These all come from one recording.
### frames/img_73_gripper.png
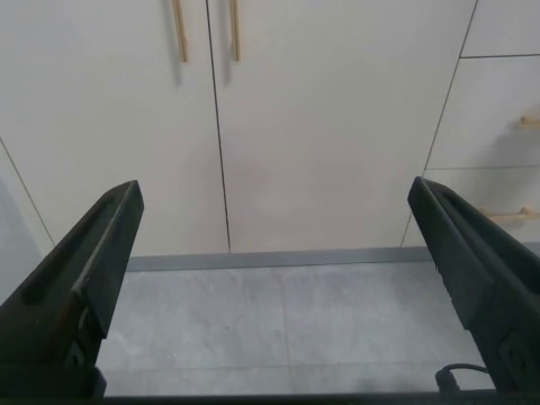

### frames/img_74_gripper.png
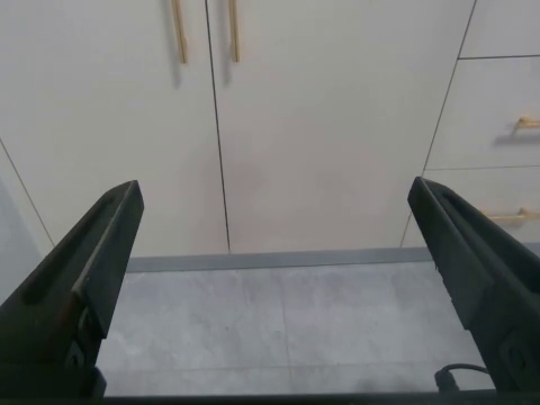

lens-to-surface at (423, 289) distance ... 938 millimeters.
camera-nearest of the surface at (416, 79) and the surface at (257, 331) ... The surface at (416, 79).
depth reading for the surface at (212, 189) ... 757 millimeters.
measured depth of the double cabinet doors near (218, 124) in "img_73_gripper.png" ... 665 millimeters.
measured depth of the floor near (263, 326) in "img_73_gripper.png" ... 853 millimeters.
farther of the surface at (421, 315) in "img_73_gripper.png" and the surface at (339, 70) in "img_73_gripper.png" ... The surface at (421, 315) in "img_73_gripper.png".
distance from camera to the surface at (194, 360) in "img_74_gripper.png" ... 784 millimeters.
